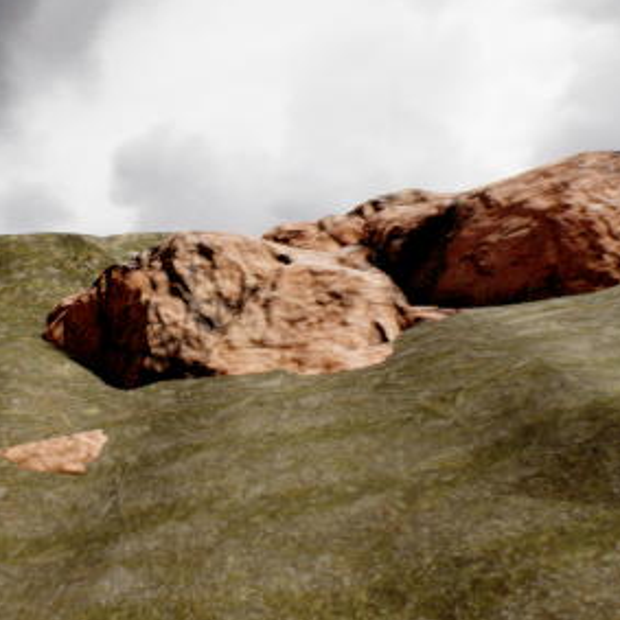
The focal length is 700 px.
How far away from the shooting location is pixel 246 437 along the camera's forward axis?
16.4 meters

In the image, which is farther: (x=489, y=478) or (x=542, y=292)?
(x=542, y=292)

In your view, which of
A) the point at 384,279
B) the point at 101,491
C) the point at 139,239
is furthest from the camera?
the point at 139,239

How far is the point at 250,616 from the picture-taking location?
9.79 m

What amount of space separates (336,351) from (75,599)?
41.7 ft

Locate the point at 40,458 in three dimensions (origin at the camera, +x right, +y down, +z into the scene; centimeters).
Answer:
(-714, 398, 1749)

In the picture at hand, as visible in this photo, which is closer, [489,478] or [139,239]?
[489,478]

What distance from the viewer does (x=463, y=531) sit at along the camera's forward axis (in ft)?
35.1

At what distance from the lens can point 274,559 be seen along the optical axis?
36.4 ft

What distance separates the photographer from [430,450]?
46.1ft

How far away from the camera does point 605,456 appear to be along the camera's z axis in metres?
11.2

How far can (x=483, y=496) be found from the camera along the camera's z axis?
11.7 meters

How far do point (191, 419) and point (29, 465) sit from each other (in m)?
4.50

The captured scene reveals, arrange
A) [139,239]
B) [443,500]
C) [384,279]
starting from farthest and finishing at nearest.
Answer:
[139,239], [384,279], [443,500]

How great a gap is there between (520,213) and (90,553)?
19.9 meters

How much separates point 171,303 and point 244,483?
46.1 ft

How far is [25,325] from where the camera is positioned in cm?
3245

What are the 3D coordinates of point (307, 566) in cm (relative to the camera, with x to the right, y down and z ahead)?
(-13, 389, 1086)

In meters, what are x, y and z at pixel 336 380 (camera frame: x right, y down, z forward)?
(0.54, 1.96, 19.97)

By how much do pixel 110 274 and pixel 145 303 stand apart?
404cm

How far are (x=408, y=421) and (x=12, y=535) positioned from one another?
8.76 meters

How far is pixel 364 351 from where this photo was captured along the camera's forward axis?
22.0 meters
